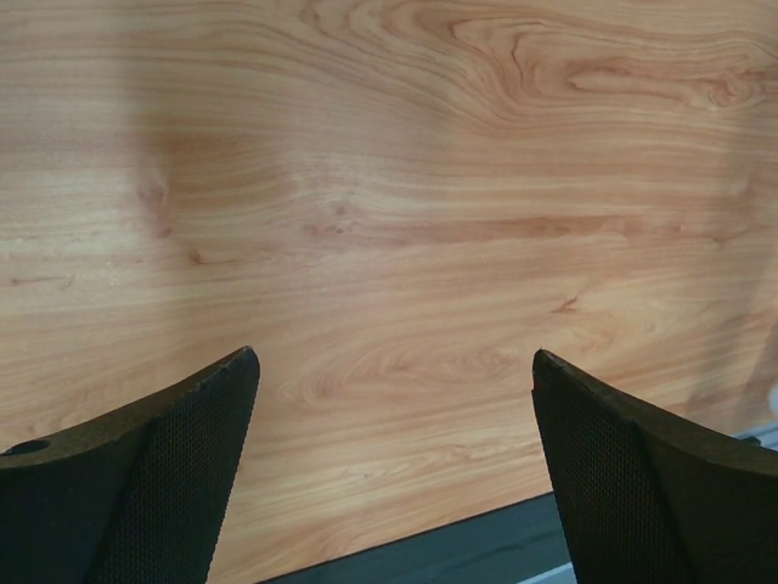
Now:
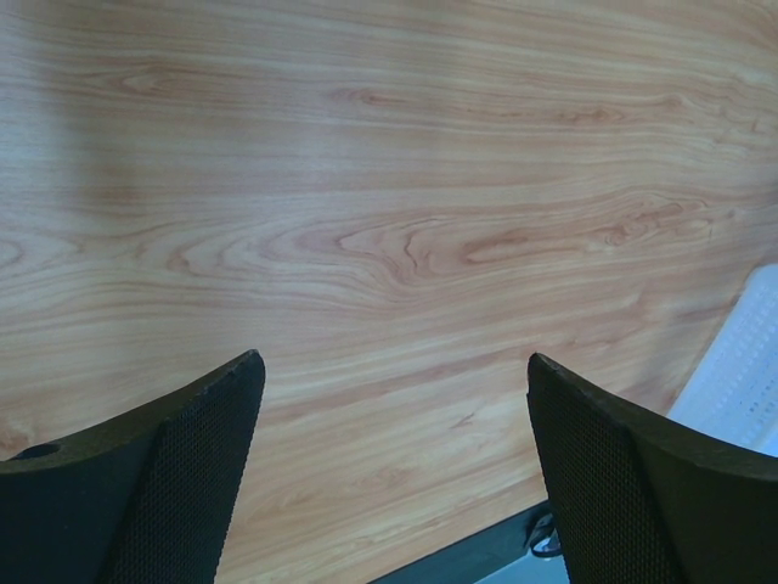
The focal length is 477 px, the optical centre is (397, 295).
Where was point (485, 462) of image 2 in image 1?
hidden
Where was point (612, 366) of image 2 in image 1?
[720, 277]
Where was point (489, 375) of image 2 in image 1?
[592, 247]
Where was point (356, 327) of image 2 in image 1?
[465, 141]
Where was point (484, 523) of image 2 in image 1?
hidden
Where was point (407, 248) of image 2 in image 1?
[514, 53]
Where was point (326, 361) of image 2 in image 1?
[434, 178]
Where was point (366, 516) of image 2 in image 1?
[464, 415]
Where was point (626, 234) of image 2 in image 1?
[730, 93]
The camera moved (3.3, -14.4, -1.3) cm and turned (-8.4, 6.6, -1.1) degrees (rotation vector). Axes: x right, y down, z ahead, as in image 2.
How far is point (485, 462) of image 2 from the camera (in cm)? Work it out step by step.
In image 1: hidden, so can't triangulate
Estimated depth ~ 43.8 cm
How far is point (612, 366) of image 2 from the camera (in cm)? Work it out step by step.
In image 1: (720, 277)
Lens distortion: small
Without the rotation = (720, 277) rotated by (8.4, -6.6, 1.1) degrees = (650, 215)
Disparity in y = 215 - 366 = -151 px
Pixels from centre = 215 - 295 = -80 px
Depth = (focal length * move down - pixels from centre * move ahead) / disparity = (477 * (-14.4) - (-80) * (-1.3)) / (-151) = (-6868.8 - 104) / (-151) = -6972.8 / (-151) = 46.2 cm
